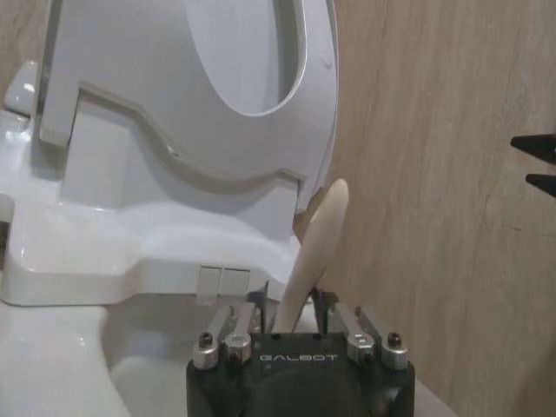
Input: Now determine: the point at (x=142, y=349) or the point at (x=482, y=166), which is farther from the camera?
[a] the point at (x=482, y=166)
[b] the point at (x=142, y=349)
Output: [a]
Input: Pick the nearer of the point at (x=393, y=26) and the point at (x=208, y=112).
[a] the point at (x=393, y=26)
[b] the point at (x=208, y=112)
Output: [b]
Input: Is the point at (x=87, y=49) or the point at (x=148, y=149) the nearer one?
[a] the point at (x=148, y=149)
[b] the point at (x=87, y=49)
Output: [b]
